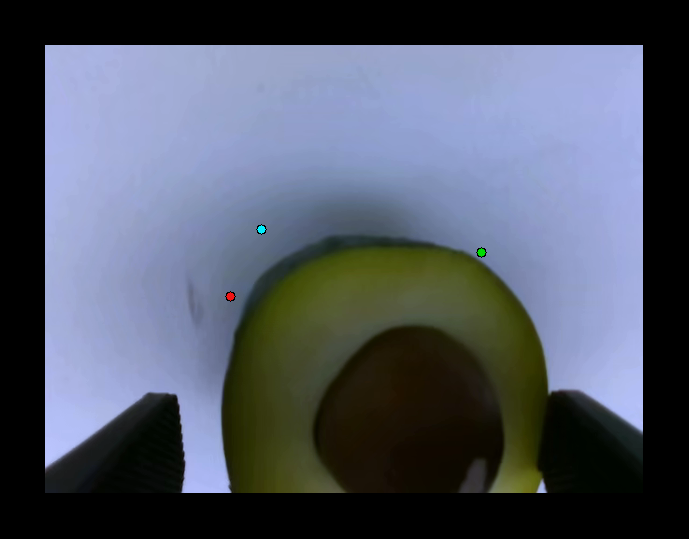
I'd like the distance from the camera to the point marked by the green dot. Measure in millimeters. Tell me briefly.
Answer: Maybe 145 mm.
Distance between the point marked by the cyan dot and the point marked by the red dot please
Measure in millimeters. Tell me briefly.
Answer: roughly 19 mm
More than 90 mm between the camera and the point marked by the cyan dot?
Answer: Yes.
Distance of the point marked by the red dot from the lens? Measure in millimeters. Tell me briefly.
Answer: 144 mm or so.
